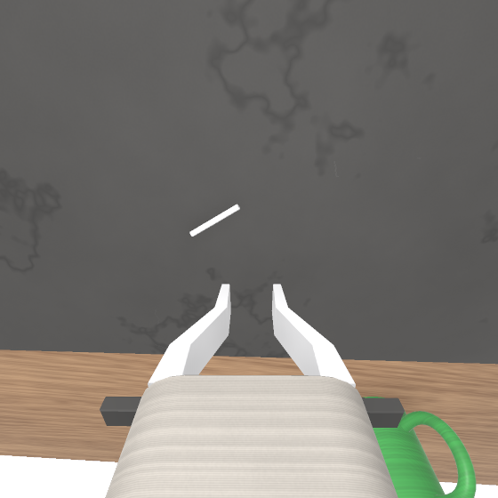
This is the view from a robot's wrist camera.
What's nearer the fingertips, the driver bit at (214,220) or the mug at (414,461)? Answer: the driver bit
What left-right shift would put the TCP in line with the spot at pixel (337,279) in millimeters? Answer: right by 58 millimetres
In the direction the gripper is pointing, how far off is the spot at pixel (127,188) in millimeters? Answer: 15 millimetres
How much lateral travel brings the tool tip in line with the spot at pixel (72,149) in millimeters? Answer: left by 92 millimetres
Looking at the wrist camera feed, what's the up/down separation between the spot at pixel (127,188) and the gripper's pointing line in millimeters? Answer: up by 64 millimetres
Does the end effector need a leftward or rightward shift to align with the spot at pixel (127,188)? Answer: left
